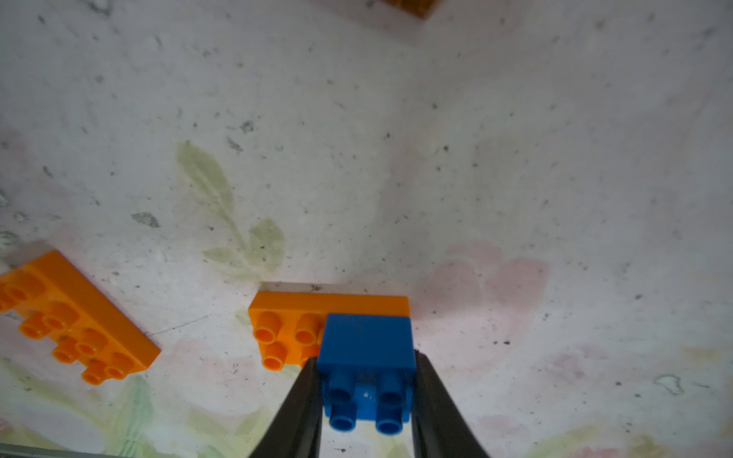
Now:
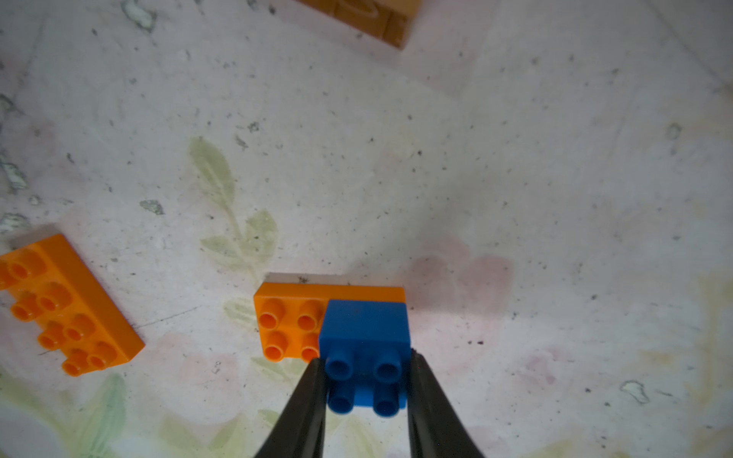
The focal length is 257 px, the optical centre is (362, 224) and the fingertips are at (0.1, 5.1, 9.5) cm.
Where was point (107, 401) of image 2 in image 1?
[133, 397]
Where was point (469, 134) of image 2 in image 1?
[507, 124]
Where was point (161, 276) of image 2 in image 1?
[166, 287]
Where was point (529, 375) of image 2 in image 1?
[557, 371]
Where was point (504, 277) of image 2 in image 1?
[538, 279]
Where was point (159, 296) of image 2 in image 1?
[168, 307]
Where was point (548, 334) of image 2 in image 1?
[582, 333]
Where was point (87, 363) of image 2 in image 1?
[106, 374]
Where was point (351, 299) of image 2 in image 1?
[352, 312]
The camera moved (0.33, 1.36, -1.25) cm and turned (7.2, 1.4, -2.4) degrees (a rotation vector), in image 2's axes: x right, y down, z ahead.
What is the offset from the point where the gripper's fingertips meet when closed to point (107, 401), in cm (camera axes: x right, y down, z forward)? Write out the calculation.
Same point in image 1: (133, 397)
Lens distortion: small
With the camera's turn undone = (133, 397) rotated by (-7.2, -1.4, 2.4) degrees = (89, 442)
Parallax in y = 442 − 401 = 41 px
Pixels from centre = 442 − 224 = 218 px
Depth = (focal length × move down − pixels from centre × move ahead) / parallax = (257 × 1.36 − 218 × (-1.25)) / 41 = (349.52 − (-272.5)) / 41 = 622.02 / 41 = 15.2 cm
Right of the camera ≈ -15.2 cm
Down from the camera ≈ 9.8 cm
From the fingertips = (right, down, depth) − fingertips = (-15.2, 9.8, 15.2) − (0.1, 5.1, 9.5) = (-15.3, 4.7, 5.7) cm
Between the fingers? no
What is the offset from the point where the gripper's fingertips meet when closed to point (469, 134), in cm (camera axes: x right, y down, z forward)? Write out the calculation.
Same point in image 1: (507, 124)
Lens distortion: small
With the camera's turn undone = (507, 124) rotated by (-7.2, -1.4, 2.4) degrees = (497, 166)
Parallax in y = 166 − 134 = 32 px
Pixels from centre = 166 − 224 = -58 px
Depth = (focal length × move down − pixels from centre × move ahead) / parallax = (257 × 1.36 − (-58) × (-1.25)) / 32 = (349.52 − 72.5) / 32 = 277.02 / 32 = 8.7 cm
Right of the camera ≈ 3.6 cm
Down from the camera ≈ -2.8 cm
From the fingertips = (right, down, depth) − fingertips = (3.6, -2.8, 8.7) − (0.1, 5.1, 9.5) = (3.5, -7.9, -0.8) cm
Between the fingers? no
